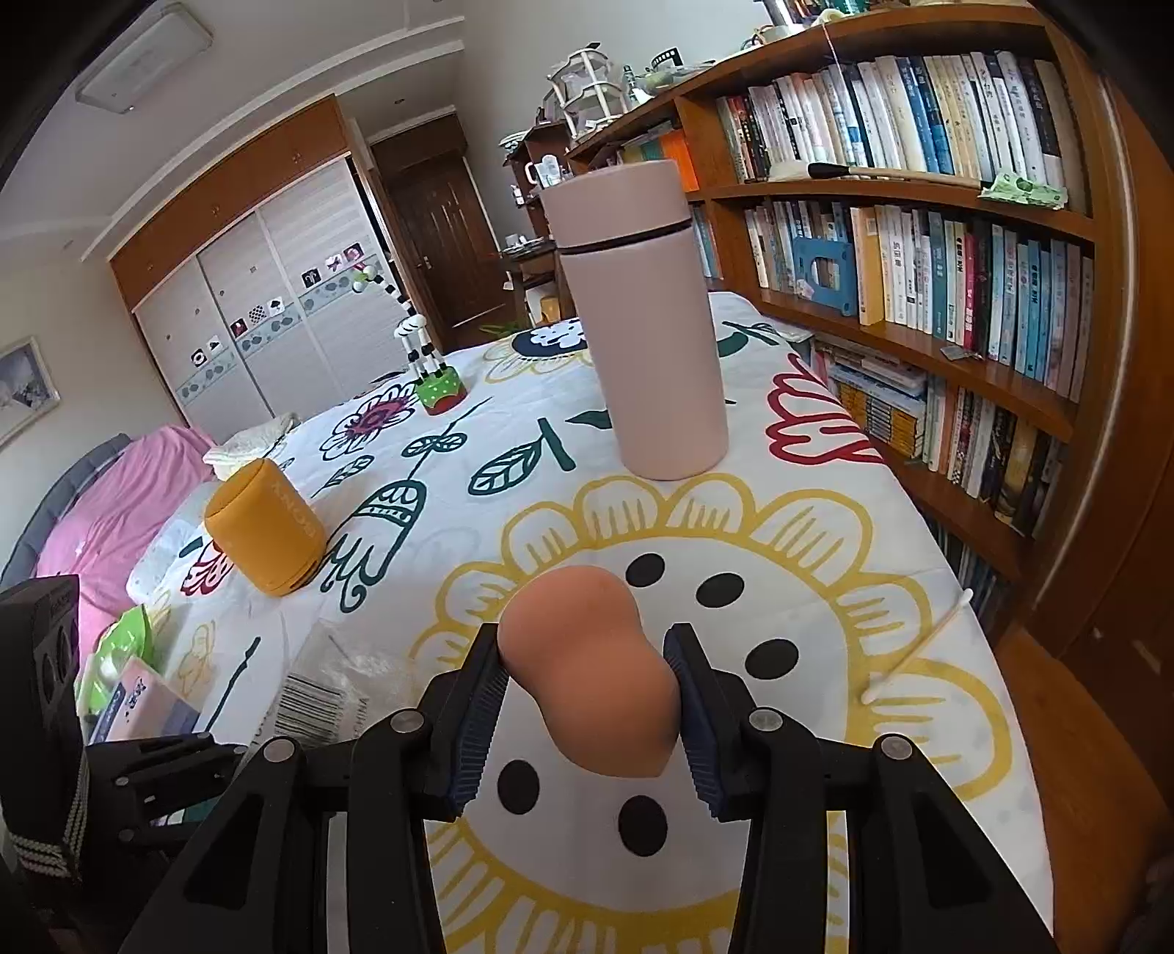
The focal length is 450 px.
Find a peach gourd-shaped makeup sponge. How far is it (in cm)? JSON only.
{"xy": [594, 675], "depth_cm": 9.5}
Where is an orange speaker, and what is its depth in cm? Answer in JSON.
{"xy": [264, 525], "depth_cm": 23.6}
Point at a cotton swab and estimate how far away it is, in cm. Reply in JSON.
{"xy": [965, 598], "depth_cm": 13.0}
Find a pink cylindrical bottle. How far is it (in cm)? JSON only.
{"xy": [638, 323], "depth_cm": 18.3}
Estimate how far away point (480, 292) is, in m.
4.81
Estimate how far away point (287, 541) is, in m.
0.25
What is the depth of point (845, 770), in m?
0.06
